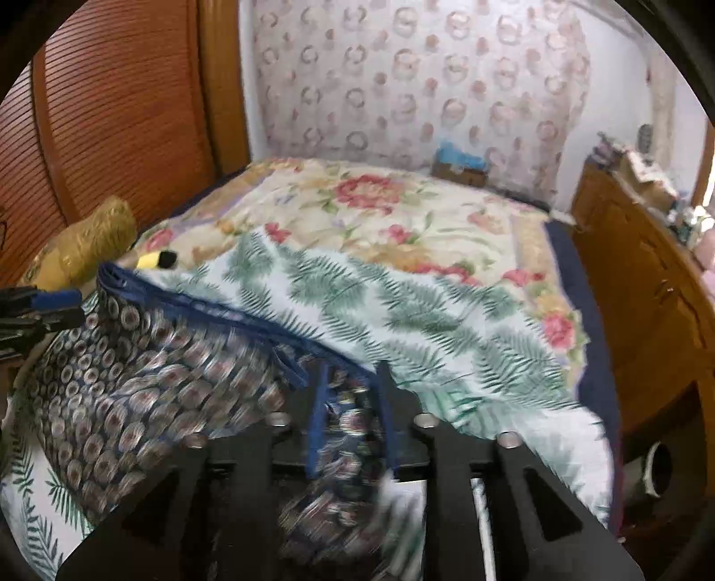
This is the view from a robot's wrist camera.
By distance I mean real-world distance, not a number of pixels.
Going straight from the spot at (488, 107) to the spot at (341, 225) covers 1.38 metres.
The estimated depth of the spot at (233, 205) from the camera is 0.89 metres.
The range from the camera to the spot at (433, 454) is 0.06 metres.
